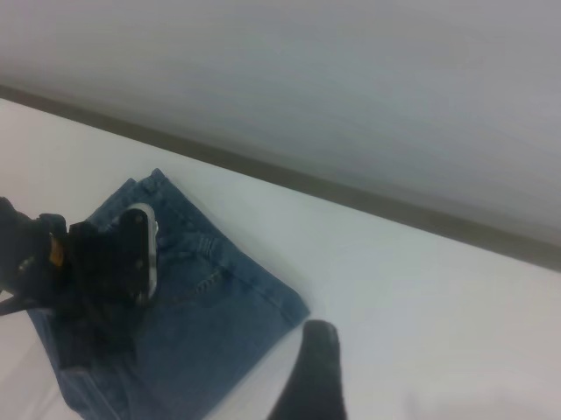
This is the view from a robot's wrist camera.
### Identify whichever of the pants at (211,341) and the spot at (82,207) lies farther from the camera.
spot at (82,207)

